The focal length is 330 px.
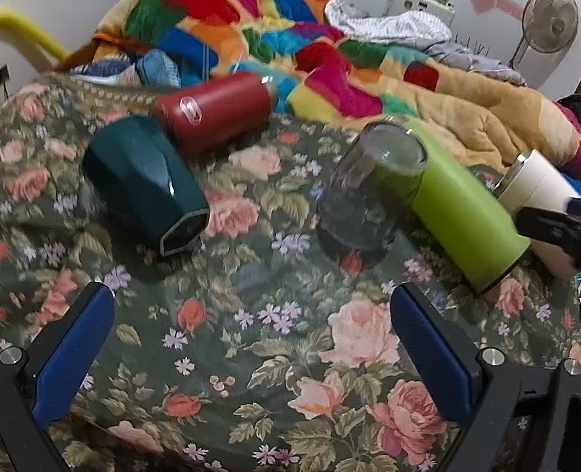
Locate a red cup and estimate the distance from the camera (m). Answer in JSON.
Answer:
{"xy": [214, 112], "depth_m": 0.261}

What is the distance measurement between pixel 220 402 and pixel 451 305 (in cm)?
19.4

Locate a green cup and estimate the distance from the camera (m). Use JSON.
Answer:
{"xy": [462, 212], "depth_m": 0.246}

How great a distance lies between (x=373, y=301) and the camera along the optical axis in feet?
0.792

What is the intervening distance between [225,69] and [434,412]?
1.881 feet

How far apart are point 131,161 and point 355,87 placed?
1.767 feet

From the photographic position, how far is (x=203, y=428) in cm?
17.0

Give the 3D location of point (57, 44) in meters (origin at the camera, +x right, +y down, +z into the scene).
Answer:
(-0.943, -0.761, 0.937)

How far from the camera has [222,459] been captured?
162 mm

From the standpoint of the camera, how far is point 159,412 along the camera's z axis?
0.168 m

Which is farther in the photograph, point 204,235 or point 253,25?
point 253,25

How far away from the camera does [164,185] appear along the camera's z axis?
0.194 m

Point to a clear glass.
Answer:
(371, 190)

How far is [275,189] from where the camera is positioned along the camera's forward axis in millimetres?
287

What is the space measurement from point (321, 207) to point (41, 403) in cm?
24.2

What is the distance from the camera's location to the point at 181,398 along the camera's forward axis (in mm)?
176

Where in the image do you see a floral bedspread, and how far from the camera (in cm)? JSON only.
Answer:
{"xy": [252, 362], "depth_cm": 20.0}

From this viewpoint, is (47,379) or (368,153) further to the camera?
(368,153)

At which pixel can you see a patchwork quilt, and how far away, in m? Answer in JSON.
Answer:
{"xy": [279, 23], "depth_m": 0.747}

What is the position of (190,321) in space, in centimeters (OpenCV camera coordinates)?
(-6.4, 5.8, 20.6)

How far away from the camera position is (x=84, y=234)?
22.2 centimetres

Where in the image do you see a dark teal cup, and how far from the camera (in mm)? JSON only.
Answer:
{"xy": [144, 182], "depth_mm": 191}
